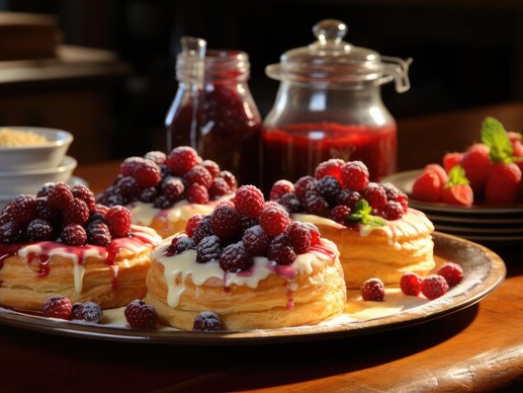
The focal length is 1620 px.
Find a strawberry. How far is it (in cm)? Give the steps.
Location: (503, 183)
Edges: (496, 203), (512, 163)
Size in the image = √((512 - 496)² + (203 - 163)²) = 43 px
Physical size ≈ 2.9 cm
Depth = focal length × physical size / size in the image = 1620 × 2.9 / 43 = 109.3 cm
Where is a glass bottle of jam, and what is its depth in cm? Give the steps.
Location: (331, 106)
Edges: (268, 187), (369, 50)
Size in the image = √((369 - 268)² + (187 - 50)²) = 170 px
Physical size ≈ 12.0 cm
Depth = focal length × physical size / size in the image = 1620 × 12.0 / 170 = 114.4 cm
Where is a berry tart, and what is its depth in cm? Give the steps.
Location: (247, 268)
Edges: (150, 270), (342, 270)
Size in the image = 342 - 150 = 192 px
Physical size ≈ 10.4 cm
Depth = focal length × physical size / size in the image = 1620 × 10.4 / 192 = 87.8 cm
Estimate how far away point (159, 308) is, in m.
0.890
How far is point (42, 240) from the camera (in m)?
0.919
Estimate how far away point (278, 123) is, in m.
1.145
